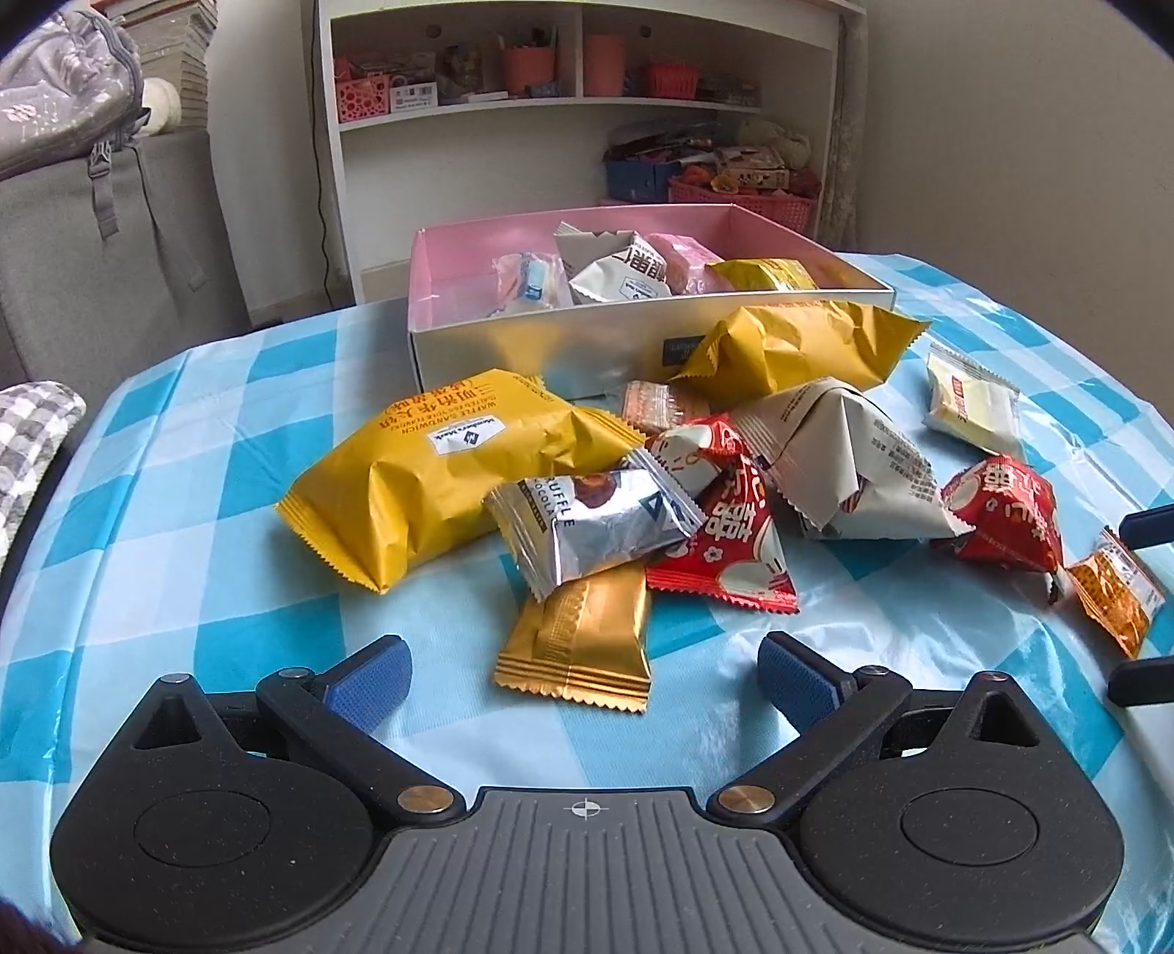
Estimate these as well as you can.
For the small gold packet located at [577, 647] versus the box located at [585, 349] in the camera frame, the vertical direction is down.
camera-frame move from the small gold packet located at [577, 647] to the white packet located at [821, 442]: 7.5 cm to the right, 5.8 cm up and 1.2 cm forward
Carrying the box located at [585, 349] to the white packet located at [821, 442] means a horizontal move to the right in the frame.
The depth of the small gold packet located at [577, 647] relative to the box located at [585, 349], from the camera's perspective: closer.
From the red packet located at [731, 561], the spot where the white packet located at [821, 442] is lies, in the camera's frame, 2.8 cm to the right, 3.7 cm up and 0.4 cm back.
